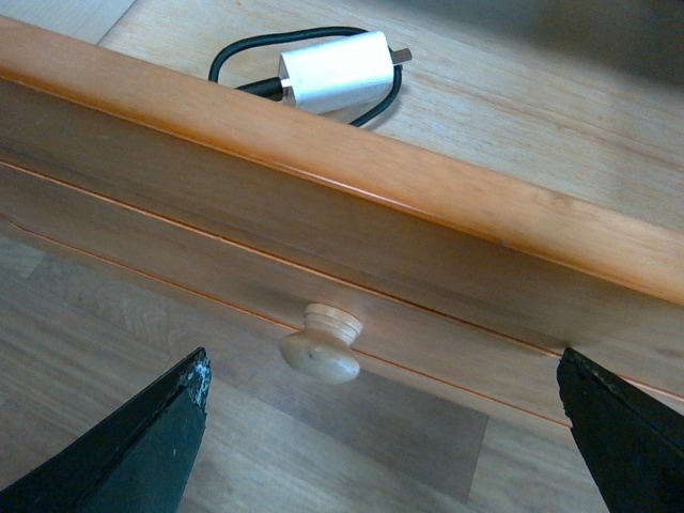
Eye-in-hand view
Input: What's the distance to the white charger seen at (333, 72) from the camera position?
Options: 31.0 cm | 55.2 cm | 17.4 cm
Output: 17.4 cm
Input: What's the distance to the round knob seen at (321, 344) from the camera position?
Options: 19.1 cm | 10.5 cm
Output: 10.5 cm
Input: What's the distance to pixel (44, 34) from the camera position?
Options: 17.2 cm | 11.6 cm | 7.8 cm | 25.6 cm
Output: 7.8 cm
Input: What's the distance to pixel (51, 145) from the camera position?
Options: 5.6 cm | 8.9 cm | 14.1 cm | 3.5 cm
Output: 8.9 cm
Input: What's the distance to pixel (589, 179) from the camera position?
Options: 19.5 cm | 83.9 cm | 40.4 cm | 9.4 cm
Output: 19.5 cm
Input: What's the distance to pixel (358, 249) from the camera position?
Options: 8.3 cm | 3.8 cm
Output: 8.3 cm
